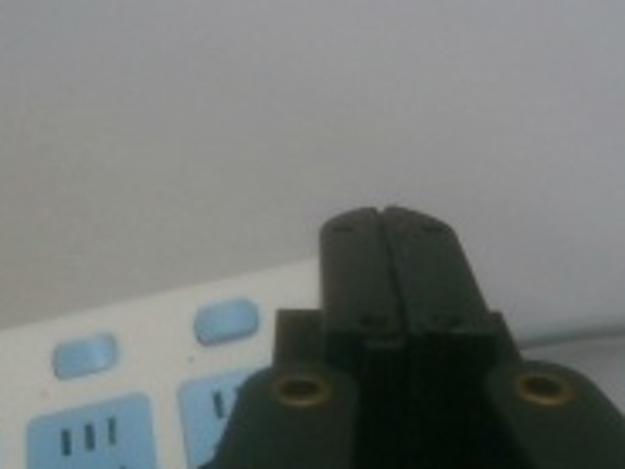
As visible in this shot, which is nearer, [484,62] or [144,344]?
[144,344]

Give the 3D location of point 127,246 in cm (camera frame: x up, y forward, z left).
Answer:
(-0.4, 27.2, 6.8)

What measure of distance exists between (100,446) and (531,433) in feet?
0.516

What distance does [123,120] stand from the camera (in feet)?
1.016

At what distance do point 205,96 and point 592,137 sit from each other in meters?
0.161

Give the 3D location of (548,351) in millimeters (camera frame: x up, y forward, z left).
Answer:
(-38, 240, -77)

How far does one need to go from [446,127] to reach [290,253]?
0.283 ft

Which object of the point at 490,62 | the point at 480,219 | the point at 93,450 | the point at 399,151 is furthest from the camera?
the point at 490,62

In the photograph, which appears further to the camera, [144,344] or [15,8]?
[15,8]

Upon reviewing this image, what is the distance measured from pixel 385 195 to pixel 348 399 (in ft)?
0.700

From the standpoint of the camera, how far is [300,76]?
0.321 meters

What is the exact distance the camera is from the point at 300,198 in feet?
0.923

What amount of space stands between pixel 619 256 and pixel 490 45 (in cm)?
11.7

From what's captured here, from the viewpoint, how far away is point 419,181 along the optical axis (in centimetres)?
28.4

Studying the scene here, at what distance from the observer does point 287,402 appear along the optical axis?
2.82 inches

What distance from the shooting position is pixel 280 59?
0.327m

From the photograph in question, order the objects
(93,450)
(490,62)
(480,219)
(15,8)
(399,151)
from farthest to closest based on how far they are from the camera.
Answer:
(15,8)
(490,62)
(399,151)
(480,219)
(93,450)

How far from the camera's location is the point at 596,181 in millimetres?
281

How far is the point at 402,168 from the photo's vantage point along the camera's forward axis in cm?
28.8

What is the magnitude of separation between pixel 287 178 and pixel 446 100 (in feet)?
0.255

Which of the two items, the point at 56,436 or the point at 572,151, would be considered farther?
the point at 572,151

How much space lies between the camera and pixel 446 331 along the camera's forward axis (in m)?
0.081

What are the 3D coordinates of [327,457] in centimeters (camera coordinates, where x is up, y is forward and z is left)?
(-1.9, 6.4, -0.1)
